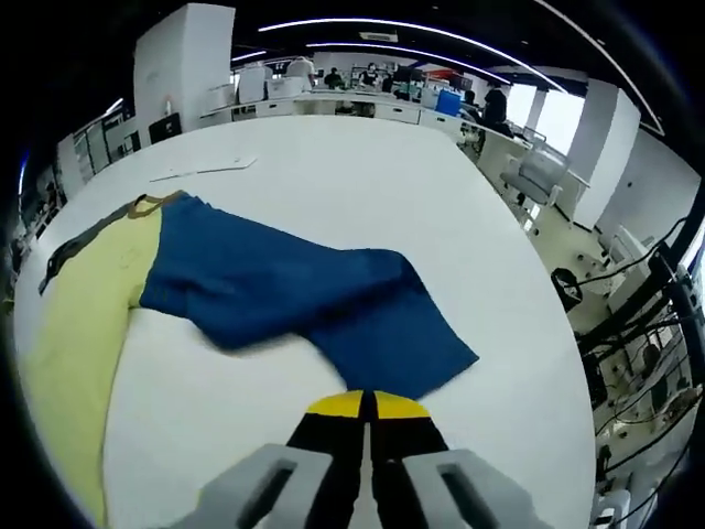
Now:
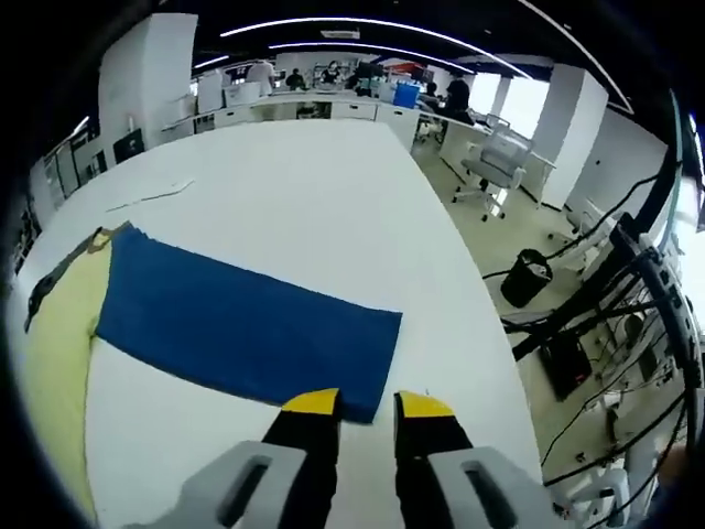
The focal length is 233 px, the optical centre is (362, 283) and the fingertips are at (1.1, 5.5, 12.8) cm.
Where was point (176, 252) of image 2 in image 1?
[243, 222]
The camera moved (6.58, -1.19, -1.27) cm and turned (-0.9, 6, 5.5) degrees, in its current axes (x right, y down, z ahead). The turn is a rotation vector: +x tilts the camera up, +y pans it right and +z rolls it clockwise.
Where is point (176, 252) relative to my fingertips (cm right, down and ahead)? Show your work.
Same point in image 1: (243, 222)
Lens distortion: too large to triangulate
Depth ≈ 21.2 cm
Right of the camera ≈ -22.3 cm
Down from the camera ≈ -3.7 cm
From the fingertips = (right, down, depth) − fingertips = (-22.3, -3.7, 21.2) − (1.1, 5.5, 12.8) = (-23.4, -9.2, 8.4) cm
Is that point where the fingertips would close? no
